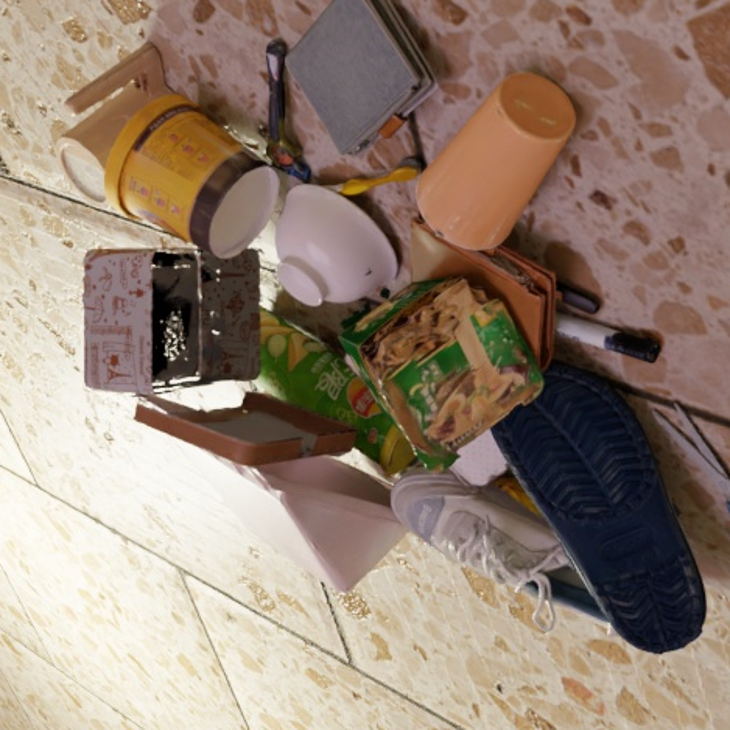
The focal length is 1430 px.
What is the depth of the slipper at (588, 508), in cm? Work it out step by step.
Opposite edges: (543, 381), (701, 633)
Real size across the line of sight ≈ 23.7 cm
Size in the image = √((701 - 543)² + (633 - 381)²) = 297 px
Depth = focal length · real size / size in the image = 1430 · 23.7 / 297 = 114.1 cm
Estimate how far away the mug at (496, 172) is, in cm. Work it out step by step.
Opposite edges: (563, 90), (438, 237)
Real size across the line of sight ≈ 13.5 cm
Size in the image = √((563 - 438)² + (237 - 90)²) = 193 px
Depth = focal length · real size / size in the image = 1430 · 13.5 / 193 = 100.0 cm
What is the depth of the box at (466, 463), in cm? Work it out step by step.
Opposite edges: (343, 362), (496, 443)
Real size across the line of sight ≈ 14.8 cm
Size in the image = √((496 - 343)² + (443 - 362)²) = 173 px
Depth = focal length · real size / size in the image = 1430 · 14.8 / 173 = 122.3 cm
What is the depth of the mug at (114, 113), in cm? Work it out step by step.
Opposite edges: (152, 44), (68, 179)
Real size across the line of sight ≈ 14.4 cm
Size in the image = √((152 - 68)² + (179 - 44)²) = 159 px
Depth = focal length · real size / size in the image = 1430 · 14.4 / 159 = 129.5 cm
